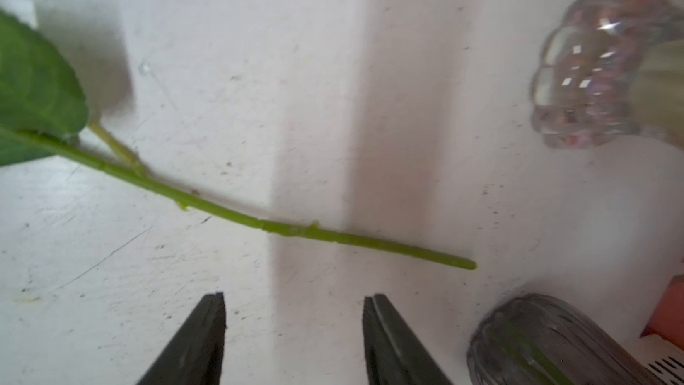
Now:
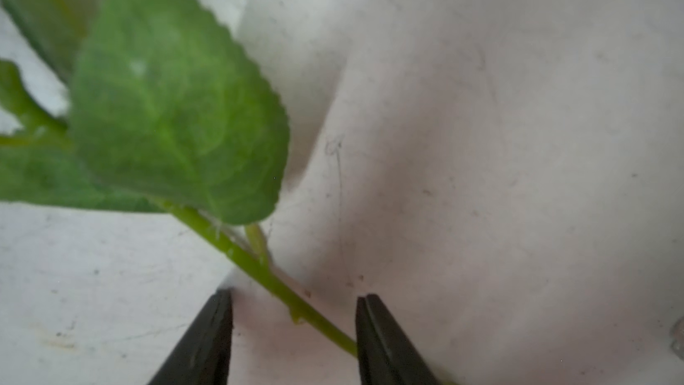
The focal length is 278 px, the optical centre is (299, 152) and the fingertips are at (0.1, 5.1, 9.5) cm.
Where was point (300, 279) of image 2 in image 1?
[182, 181]
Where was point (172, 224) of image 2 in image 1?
[62, 166]
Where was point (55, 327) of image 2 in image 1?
[18, 285]
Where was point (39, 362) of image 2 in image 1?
[20, 321]
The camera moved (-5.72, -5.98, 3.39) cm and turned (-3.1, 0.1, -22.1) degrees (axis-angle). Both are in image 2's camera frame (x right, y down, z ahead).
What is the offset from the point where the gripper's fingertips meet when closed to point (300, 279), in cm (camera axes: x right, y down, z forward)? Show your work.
Same point in image 1: (182, 181)
Lens distortion: small
With the camera's turn undone = (182, 181) rotated by (3.1, -0.1, 22.1) degrees = (182, 120)
Shift in y = 120 - 279 = -159 px
Pixels from centre = 120 - 152 = -32 px
Depth = (focal length * move down - pixels from centre * move ahead) / shift = (278 * (-5.98) - (-32) * 3.39) / (-159) = (-1662.44 - (-108.48)) / (-159) = -1553.96 / (-159) = 9.8 cm
Right of the camera ~ 0.0 cm
Down from the camera ~ 4.2 cm
Offset = (right, down, depth) - fingertips = (0.0, 4.2, 9.8) - (0.1, 5.1, 9.5) = (-0.1, -0.9, 0.3) cm
Between the fingers? maybe
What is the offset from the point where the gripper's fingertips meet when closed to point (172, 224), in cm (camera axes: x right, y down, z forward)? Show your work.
Same point in image 1: (62, 166)
Lens distortion: small
With the camera's turn undone = (62, 166) rotated by (3.1, -0.1, 22.1) degrees = (75, 60)
Shift in y = 60 - 224 = -164 px
Pixels from centre = 60 - 152 = -92 px
Depth = (focal length * move down - pixels from centre * move ahead) / shift = (278 * (-5.98) - (-92) * 3.39) / (-164) = (-1662.44 - (-311.88)) / (-164) = -1350.56 / (-164) = 8.2 cm
Right of the camera = (x - centre x) * depth / focal length = (172 - 299) * 8.2 / 278 = -3.7 cm
Down from the camera = (y - centre y) * depth / focal length = (224 - 152) * 8.2 / 278 = 2.1 cm
Offset = (right, down, depth) - fingertips = (-3.7, 2.1, 8.2) - (0.1, 5.1, 9.5) = (-3.8, -3.0, -1.3) cm
Between the fingers? no
